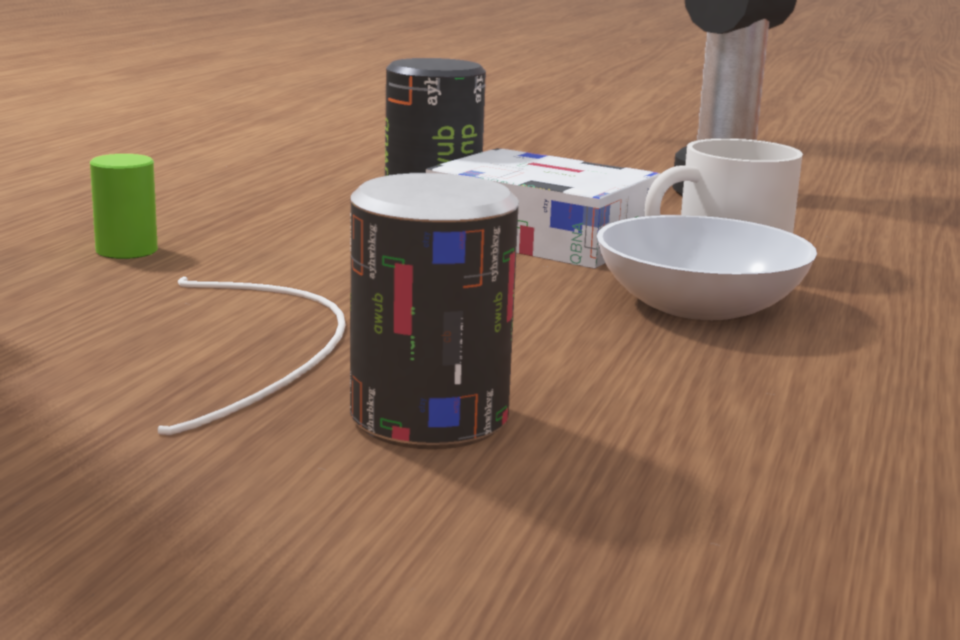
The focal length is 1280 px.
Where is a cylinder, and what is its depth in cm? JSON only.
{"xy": [124, 206], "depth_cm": 81.7}
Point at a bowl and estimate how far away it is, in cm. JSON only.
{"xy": [704, 253], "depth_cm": 82.3}
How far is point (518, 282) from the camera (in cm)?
81.2
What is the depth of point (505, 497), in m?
0.528
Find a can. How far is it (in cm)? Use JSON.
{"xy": [431, 308], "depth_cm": 54.4}
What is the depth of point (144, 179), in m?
0.820
